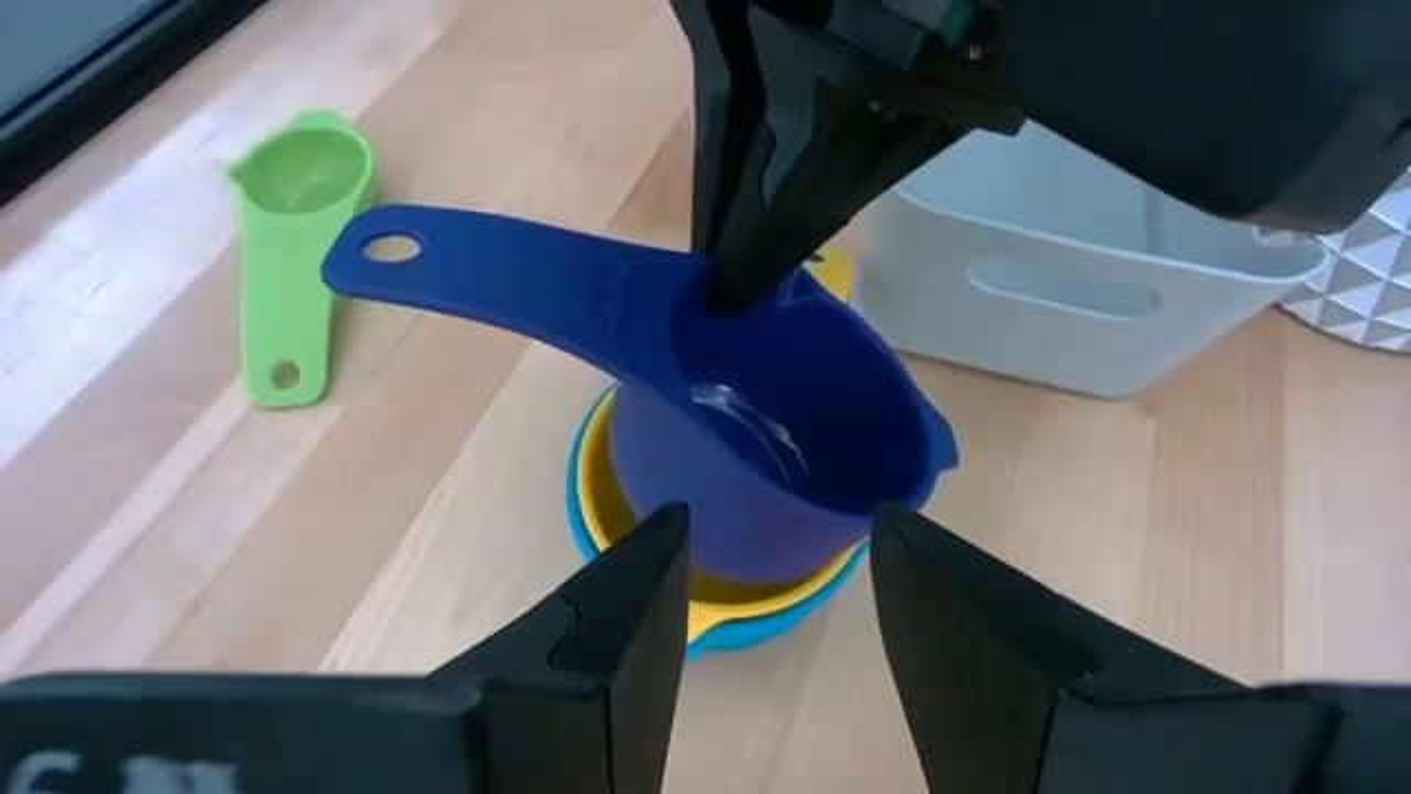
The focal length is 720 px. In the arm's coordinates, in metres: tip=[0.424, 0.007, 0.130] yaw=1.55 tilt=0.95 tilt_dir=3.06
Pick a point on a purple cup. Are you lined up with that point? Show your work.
Purple cup: at (763, 420)
Going straight down, the gripper lands at: (713, 707)
Error right in the image ≈ 0.010 m
Error up in the image ≈ 0.062 m
Image right, in the arm's axes = (cos(yaw), sin(yaw)) = (cos(1.55), sin(1.55)) = (0.021, 1.000)
Image up, in the arm's axes = (-sin(yaw), cos(yaw)) = (-1.000, 0.021)
Move = error right × image right + error up × image up = 0.010 × (0.021, 1.000) + 0.062 × (-1.000, 0.021) = (-0.062, 0.011) m
Goal = tip + move = (0.424, 0.007) + (-0.062, 0.011) = (0.362, 0.018) m
Length of the move = √((-0.062)² + 0.011²) = 0.063 m
Lined up (within 0.02 m)? 0.063 ≥ 0.02, so no
